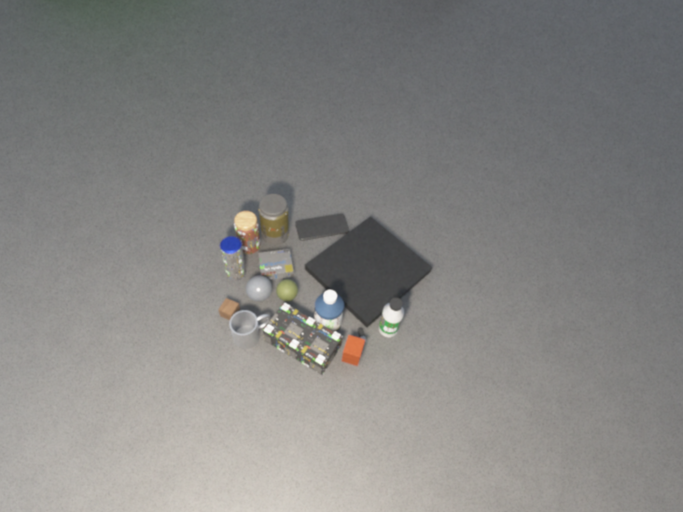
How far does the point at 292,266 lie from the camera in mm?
1331

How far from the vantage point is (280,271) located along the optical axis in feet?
4.32

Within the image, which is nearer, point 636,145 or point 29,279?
point 29,279

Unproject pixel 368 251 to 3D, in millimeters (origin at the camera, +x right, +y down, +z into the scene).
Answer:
(74, -12, 1378)

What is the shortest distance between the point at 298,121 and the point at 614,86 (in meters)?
1.27

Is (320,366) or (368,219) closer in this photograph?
(320,366)

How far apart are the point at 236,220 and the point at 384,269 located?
41.6 centimetres

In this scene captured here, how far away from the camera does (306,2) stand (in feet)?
7.00

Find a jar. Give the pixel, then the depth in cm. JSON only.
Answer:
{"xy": [273, 219], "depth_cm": 130.0}

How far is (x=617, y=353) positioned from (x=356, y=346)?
68.9 centimetres

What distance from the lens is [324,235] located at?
4.666 ft

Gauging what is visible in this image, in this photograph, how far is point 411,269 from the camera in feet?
4.44

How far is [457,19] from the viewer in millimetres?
2141

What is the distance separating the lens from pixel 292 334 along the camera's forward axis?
118.0cm

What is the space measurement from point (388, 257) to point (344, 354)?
32.4cm

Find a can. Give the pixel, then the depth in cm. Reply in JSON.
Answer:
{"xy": [233, 257], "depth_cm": 123.7}

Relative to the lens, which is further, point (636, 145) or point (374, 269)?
point (636, 145)

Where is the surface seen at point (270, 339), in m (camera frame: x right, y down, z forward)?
(-0.174, 0.205, 1.207)

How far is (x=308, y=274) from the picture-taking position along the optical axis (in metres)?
1.35

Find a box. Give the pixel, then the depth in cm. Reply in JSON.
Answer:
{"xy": [302, 338], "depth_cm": 117.6}
